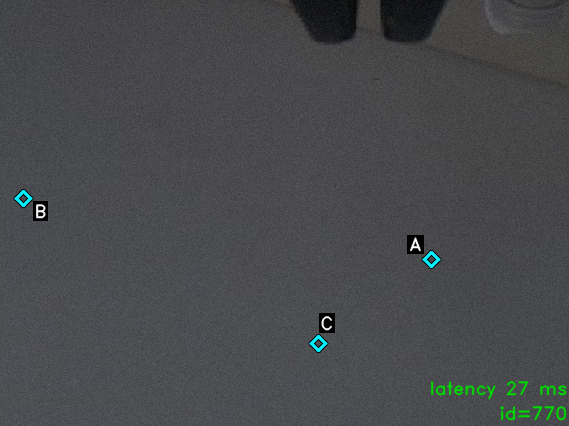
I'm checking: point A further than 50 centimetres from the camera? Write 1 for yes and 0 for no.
1
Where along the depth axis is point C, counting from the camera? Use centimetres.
approx. 67.8 centimetres
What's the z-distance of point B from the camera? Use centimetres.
approx. 67.9 centimetres
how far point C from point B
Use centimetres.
approx. 25.0 centimetres
